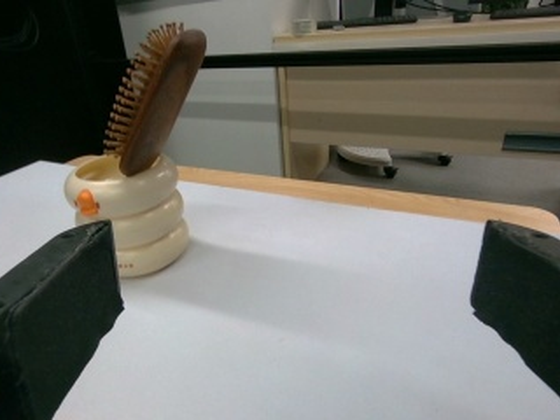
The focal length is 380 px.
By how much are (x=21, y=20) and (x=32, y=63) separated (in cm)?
15.3

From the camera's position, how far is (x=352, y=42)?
1.300 meters

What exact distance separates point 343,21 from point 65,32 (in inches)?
41.95

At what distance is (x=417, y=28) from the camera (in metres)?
1.231

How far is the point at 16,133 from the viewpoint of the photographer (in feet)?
4.553

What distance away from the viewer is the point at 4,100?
4.377 ft

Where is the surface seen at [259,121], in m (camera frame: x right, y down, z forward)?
(-0.086, -0.370, 1.589)

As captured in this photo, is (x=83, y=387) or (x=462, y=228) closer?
(x=83, y=387)

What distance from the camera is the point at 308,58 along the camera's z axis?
3.654 ft

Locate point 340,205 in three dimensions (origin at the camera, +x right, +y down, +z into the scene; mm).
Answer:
(71, -5, 457)

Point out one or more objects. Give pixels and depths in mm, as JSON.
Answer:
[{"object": "brush", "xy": [156, 97], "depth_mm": 272}]

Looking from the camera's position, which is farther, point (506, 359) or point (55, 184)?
point (55, 184)

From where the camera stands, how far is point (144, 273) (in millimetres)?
350

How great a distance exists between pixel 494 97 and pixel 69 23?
1508mm

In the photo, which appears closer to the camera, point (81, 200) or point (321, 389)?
point (321, 389)

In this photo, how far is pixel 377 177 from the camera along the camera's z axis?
78.16 inches

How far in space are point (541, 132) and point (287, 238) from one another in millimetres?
1209

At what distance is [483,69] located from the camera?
4.007 feet
